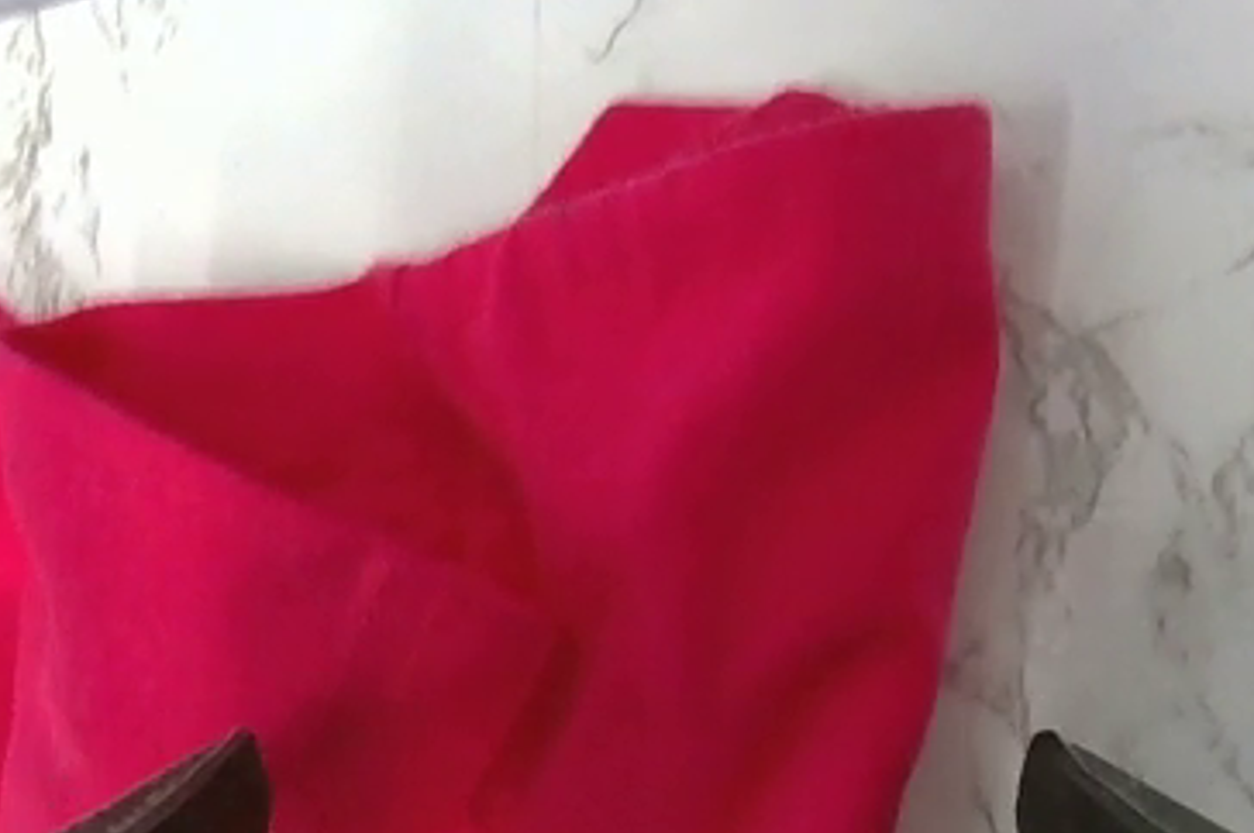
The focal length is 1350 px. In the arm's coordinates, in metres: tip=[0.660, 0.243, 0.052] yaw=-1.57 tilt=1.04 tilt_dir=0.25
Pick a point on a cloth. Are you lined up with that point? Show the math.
Cloth: pixel (559, 528)
Going straight down, the gripper lands at: (677, 778)
Gap right in the picture: about -0.014 m
Gap up in the picture: about 0.030 m
Picture right, in the arm's axes = (cos(yaw), sin(yaw)) = (cos(-1.57), sin(-1.57)) = (0.001, -1.000)
Picture up, in the arm's axes = (-sin(yaw), cos(yaw)) = (1.000, 0.001)
Move = gap right * picture right + gap up * picture up = -0.014 * (0.001, -1.000) + 0.030 * (1.000, 0.001) = (0.030, 0.014) m
Target = tip + move = (0.660, 0.243) + (0.030, 0.014) = (0.690, 0.257) m
Distance to move = sqrt(0.030^2 + 0.014^2) = 0.033 m
Lined up (within 0.02 m)? 0.033 >= 0.02, so no
